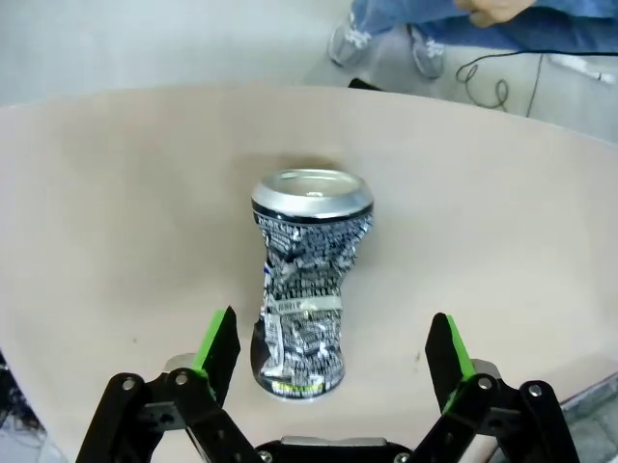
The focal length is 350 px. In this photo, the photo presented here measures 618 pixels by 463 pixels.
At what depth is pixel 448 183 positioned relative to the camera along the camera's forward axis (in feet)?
0.61

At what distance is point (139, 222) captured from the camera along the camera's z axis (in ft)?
0.56

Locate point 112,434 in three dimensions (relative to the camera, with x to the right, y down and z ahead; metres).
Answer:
(-0.051, 0.051, 0.070)

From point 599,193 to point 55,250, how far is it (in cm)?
38.2

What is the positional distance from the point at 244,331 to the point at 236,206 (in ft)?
0.26

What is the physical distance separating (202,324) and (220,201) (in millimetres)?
78

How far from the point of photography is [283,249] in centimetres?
14.0

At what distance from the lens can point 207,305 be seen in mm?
194

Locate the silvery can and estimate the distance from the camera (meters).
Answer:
(307, 284), 0.151 meters

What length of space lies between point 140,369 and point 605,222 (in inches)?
14.94

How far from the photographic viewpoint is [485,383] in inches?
3.62

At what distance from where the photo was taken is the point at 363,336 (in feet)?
0.72

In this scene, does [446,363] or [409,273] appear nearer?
[446,363]

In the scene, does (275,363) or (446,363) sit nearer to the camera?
(446,363)

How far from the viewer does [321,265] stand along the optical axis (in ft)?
0.48

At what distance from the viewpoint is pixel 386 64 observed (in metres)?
0.85

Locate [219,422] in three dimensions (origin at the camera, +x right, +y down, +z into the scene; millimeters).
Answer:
(-24, 49, 82)

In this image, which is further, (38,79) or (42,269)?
(38,79)
